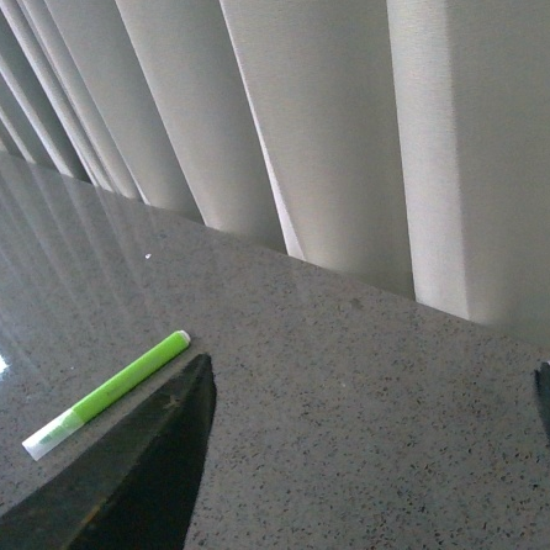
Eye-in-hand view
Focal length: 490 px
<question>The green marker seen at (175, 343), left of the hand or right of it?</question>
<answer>left</answer>
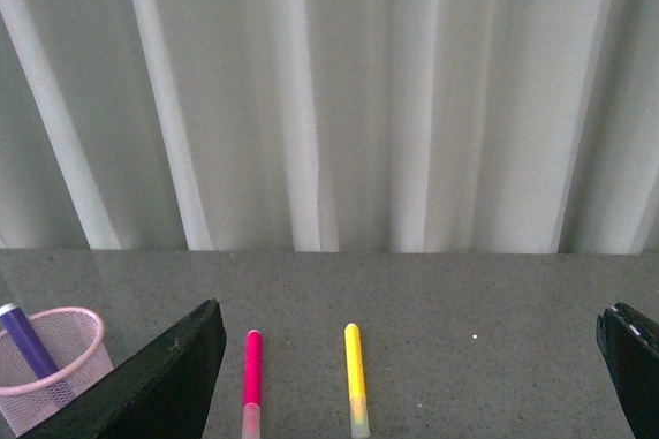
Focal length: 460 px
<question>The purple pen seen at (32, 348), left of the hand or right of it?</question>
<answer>left</answer>
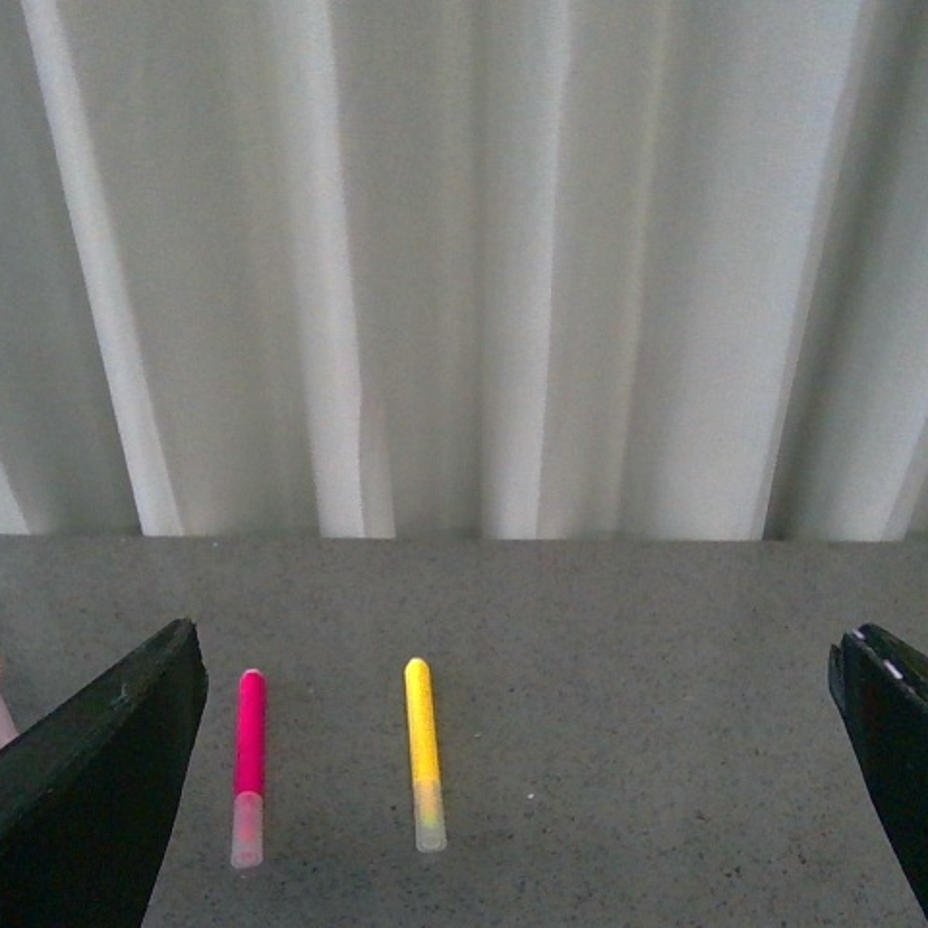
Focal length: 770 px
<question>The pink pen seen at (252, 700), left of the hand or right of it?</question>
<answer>left</answer>
